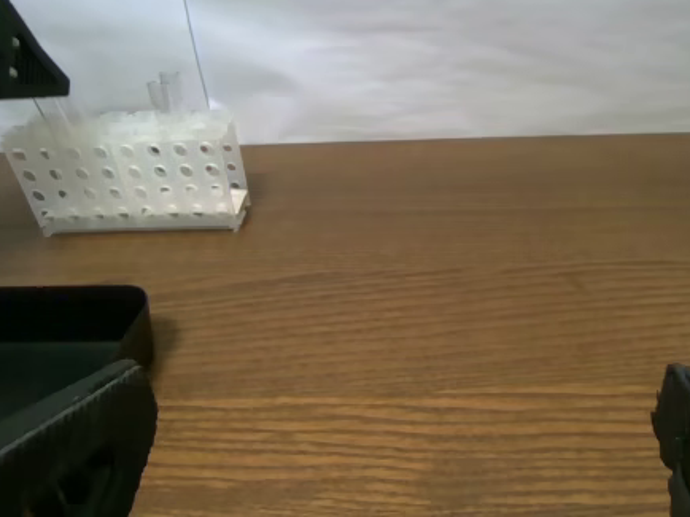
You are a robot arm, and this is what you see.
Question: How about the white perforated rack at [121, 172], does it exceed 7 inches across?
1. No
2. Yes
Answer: 1.

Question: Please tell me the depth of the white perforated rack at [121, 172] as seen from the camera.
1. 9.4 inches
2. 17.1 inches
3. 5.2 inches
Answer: 2.

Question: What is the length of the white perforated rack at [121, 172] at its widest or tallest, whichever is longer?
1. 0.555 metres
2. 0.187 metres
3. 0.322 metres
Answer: 2.

